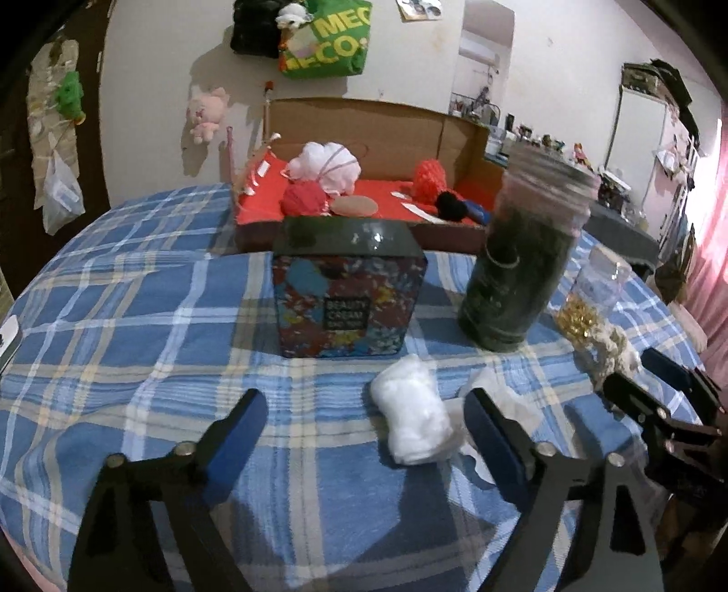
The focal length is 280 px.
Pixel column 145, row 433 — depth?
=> about 9.3 cm
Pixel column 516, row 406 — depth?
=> about 12.9 cm
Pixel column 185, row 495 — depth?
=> about 4.7 cm
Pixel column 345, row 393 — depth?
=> about 13.6 cm
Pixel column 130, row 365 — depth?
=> about 12.2 cm
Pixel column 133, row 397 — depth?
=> about 10.2 cm
